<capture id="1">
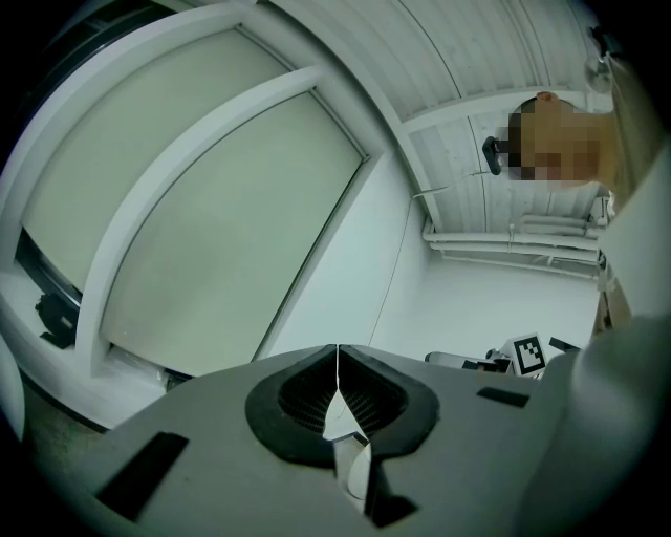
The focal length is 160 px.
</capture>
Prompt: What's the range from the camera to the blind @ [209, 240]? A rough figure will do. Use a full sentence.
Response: The picture puts the blind @ [209, 240] at a depth of 2 ft.

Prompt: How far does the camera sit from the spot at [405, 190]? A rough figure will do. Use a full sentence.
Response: Measured from the camera, the spot at [405, 190] is 5 ft away.

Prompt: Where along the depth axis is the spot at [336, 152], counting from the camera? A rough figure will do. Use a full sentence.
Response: The range from the camera to the spot at [336, 152] is 4 ft.

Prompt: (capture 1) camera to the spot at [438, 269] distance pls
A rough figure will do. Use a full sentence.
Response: The spot at [438, 269] sits 6 ft from the camera.

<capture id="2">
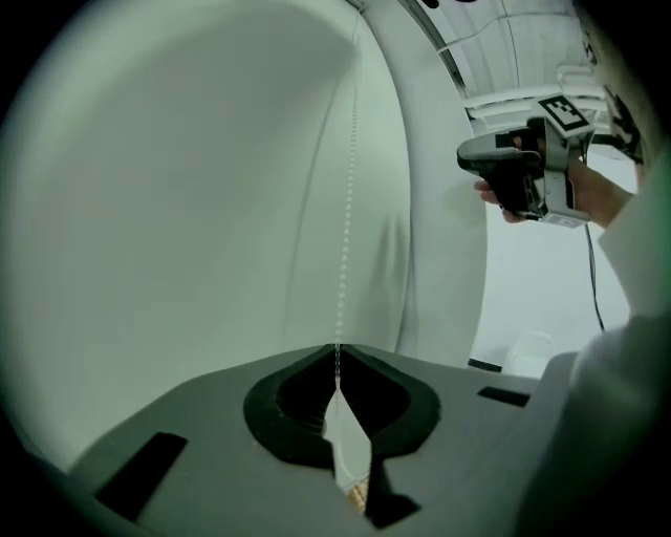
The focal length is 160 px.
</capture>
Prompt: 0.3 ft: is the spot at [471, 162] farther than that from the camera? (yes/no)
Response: Yes.

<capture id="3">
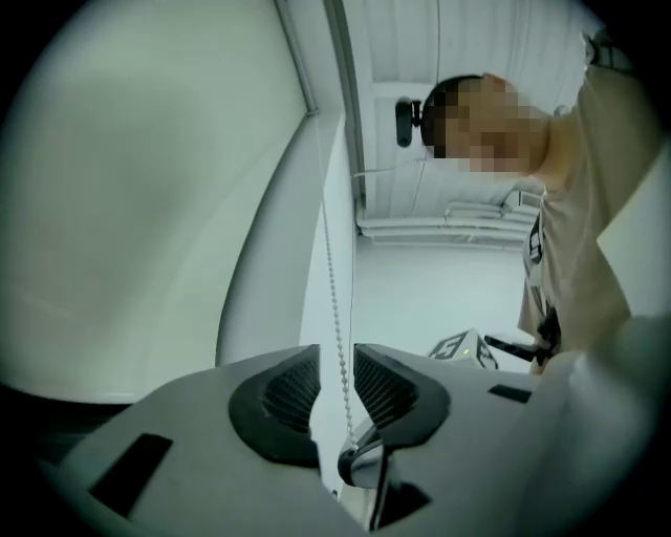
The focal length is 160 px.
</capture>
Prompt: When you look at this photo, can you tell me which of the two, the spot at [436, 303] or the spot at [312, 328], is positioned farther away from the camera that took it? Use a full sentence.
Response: Of the spot at [436, 303] and the spot at [312, 328], the more distant from the viewpoint is the spot at [436, 303].

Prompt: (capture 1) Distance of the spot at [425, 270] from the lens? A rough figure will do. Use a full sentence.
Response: The spot at [425, 270] has a depth from the camera of 7 ft.

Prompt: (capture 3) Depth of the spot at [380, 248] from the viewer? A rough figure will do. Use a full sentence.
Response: The depth of the spot at [380, 248] is 7 ft.

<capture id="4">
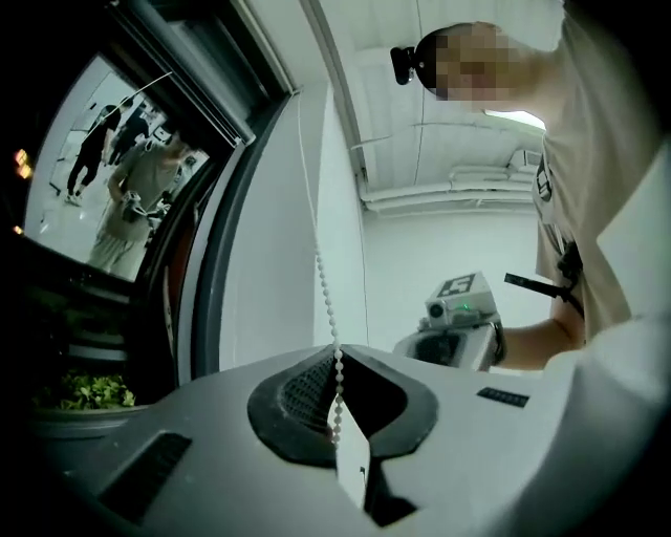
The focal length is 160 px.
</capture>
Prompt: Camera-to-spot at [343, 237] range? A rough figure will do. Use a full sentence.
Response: From the look of it, the spot at [343, 237] is 2 ft from the camera.

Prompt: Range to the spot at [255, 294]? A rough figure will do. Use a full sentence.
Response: The camera's distance to the spot at [255, 294] comes out to 1 ft.

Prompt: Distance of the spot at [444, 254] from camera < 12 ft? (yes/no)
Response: Yes.

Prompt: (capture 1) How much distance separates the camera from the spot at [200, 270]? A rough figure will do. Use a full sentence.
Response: From the lens, the spot at [200, 270] is about 2 ft away.

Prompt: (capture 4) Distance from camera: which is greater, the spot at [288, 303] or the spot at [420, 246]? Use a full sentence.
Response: Seen from the camera, of the spot at [288, 303] and the spot at [420, 246] the further one is the spot at [420, 246].

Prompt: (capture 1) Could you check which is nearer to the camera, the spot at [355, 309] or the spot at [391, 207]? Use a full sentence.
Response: Comparing the spot at [355, 309] and the spot at [391, 207], the smaller distance from the camera belongs to the spot at [355, 309].

